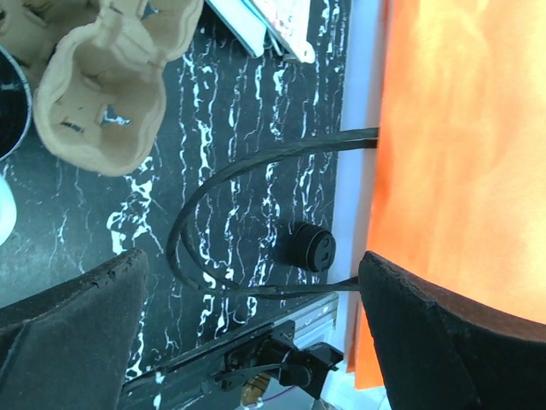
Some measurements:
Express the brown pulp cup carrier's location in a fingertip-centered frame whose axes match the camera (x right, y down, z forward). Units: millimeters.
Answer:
(-126, -139, 135)
